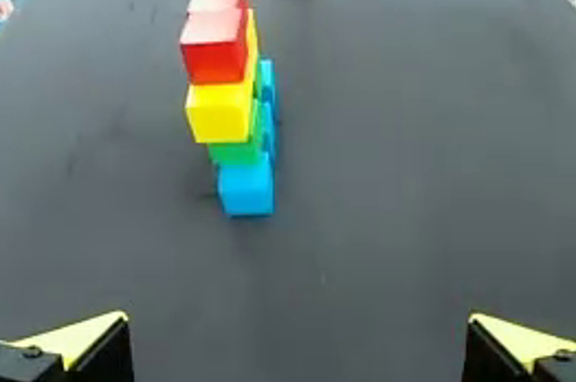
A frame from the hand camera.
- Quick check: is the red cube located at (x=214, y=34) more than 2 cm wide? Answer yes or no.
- yes
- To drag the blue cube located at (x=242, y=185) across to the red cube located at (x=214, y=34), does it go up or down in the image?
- up
